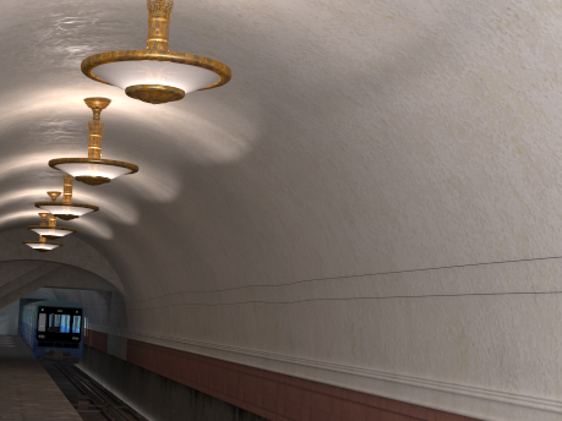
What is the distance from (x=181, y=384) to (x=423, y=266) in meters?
13.8

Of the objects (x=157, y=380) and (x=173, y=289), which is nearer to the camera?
(x=173, y=289)

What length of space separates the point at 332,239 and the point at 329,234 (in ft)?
0.19

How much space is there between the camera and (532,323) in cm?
795

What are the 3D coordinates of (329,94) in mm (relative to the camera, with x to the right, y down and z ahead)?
(389, -940, 9123)

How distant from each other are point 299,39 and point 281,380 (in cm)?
718

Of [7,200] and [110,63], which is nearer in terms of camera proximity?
[110,63]

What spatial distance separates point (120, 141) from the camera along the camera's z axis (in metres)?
14.6

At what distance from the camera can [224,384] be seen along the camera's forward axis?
18.1 meters

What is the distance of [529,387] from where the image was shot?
800cm

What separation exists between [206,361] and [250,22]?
1215 centimetres

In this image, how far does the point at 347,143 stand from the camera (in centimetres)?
975

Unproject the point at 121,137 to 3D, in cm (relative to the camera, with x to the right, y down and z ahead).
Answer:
(-210, -96, 1431)

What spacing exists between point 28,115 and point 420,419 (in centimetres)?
576

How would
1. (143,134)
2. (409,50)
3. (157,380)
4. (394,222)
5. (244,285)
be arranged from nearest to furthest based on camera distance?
(409,50) < (394,222) < (143,134) < (244,285) < (157,380)

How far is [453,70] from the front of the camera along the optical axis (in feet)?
24.1

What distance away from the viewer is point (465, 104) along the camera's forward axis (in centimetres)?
756

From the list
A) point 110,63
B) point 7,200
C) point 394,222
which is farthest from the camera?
point 7,200

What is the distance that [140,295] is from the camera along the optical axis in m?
28.2

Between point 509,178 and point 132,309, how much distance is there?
927 inches

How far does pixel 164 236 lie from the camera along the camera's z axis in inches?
806

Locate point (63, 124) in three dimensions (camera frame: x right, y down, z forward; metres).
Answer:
(-2.73, -1.09, 13.54)

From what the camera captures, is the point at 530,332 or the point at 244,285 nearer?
the point at 530,332
